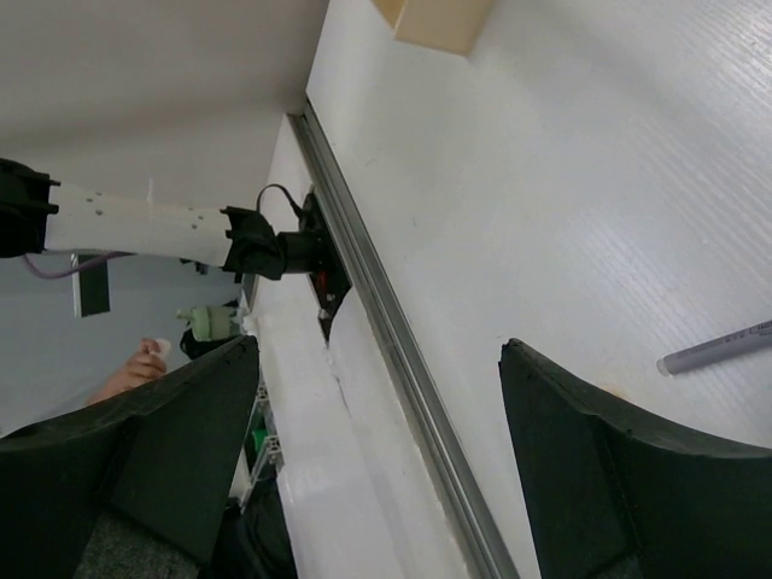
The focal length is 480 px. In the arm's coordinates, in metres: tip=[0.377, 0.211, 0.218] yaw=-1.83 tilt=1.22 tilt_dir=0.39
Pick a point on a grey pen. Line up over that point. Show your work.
Grey pen: pixel (752, 338)
Going straight down, the gripper lands at: (704, 317)
Offset right in the picture ≈ 0.024 m
Offset up in the picture ≈ -0.008 m
Picture right, in the arm's axes = (cos(yaw), sin(yaw)) = (cos(-1.83), sin(-1.83)) = (-0.256, -0.967)
Picture up, in the arm's axes = (-sin(yaw), cos(yaw)) = (0.967, -0.256)
Move = offset right * picture right + offset up * picture up = 0.024 * (-0.256, -0.967) + (-0.008) * (0.967, -0.256) = (-0.014, -0.021) m
Target = tip + move = (0.377, 0.211) + (-0.014, -0.021) = (0.363, 0.190) m
Distance to move = sqrt((-0.014)^2 + (-0.021)^2) = 0.025 m
Lined up already (within 0.02 m)? 0.025 >= 0.02, so no
